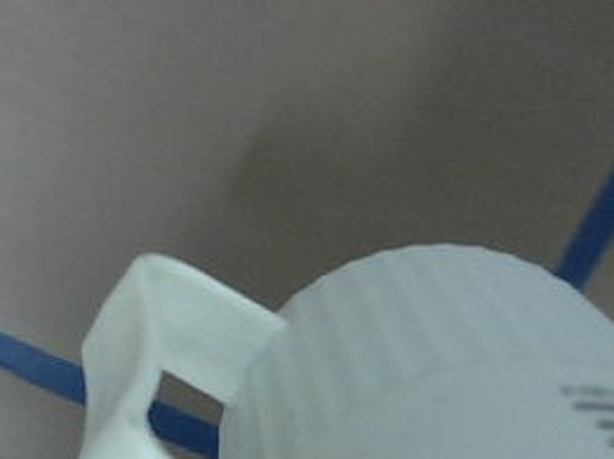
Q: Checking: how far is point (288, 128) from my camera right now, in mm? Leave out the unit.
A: 287
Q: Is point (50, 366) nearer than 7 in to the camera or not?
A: No
